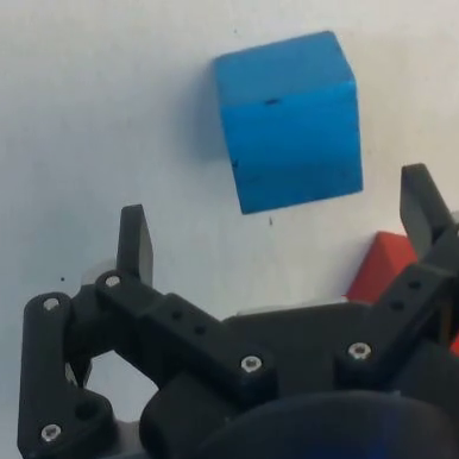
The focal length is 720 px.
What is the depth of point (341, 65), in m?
0.272
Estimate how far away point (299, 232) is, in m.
0.365
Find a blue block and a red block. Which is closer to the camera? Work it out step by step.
Blue block: pixel (289, 119), depth ≈ 27.1 cm
Red block: pixel (384, 271), depth ≈ 34.7 cm
Compare the depths: 27.1 < 34.7
Answer: blue block
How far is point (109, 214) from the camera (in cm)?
35.9
